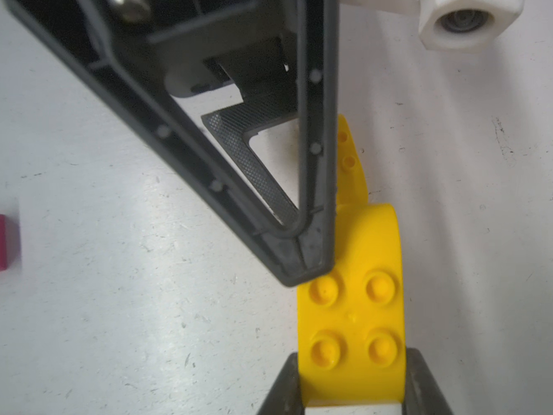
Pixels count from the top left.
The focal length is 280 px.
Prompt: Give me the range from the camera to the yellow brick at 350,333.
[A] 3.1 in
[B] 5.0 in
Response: [A]

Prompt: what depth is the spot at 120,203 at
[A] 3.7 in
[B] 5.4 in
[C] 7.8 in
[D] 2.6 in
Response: [C]

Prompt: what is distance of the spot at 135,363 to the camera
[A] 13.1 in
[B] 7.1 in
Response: [B]

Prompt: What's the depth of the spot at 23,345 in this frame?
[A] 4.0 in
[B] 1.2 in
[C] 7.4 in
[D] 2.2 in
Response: [C]

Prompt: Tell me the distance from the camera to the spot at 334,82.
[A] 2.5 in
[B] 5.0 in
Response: [A]

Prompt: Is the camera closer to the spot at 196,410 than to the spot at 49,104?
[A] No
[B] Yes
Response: [B]

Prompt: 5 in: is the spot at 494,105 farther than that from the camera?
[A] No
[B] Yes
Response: [B]

